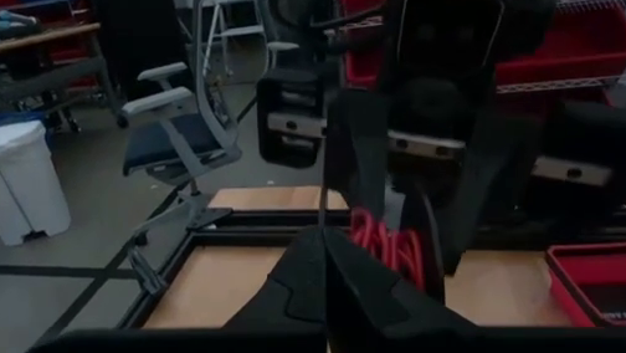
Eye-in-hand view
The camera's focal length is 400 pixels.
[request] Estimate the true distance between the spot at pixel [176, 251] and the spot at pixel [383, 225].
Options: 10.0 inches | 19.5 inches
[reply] 19.5 inches
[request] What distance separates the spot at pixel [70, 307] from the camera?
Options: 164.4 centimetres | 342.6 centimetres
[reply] 164.4 centimetres
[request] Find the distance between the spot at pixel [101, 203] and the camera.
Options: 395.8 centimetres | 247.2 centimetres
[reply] 247.2 centimetres
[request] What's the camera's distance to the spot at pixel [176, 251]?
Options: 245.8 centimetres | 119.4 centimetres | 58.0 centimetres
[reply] 58.0 centimetres
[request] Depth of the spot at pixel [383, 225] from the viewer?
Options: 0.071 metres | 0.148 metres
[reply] 0.148 metres
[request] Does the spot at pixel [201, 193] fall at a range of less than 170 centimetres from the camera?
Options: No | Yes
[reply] No
